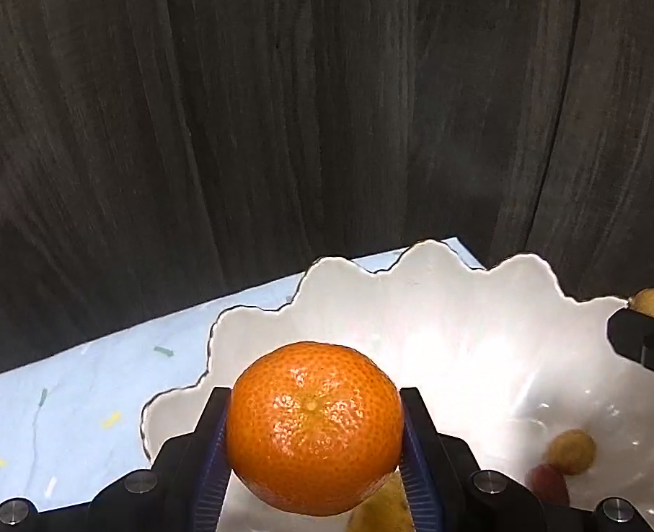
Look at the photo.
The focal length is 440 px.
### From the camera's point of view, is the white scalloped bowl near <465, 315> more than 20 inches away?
No.

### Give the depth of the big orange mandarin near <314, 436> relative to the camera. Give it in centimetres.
About 9.0 centimetres.

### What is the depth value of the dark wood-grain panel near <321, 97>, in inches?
About 14.8 inches.

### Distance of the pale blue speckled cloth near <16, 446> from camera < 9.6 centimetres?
No.

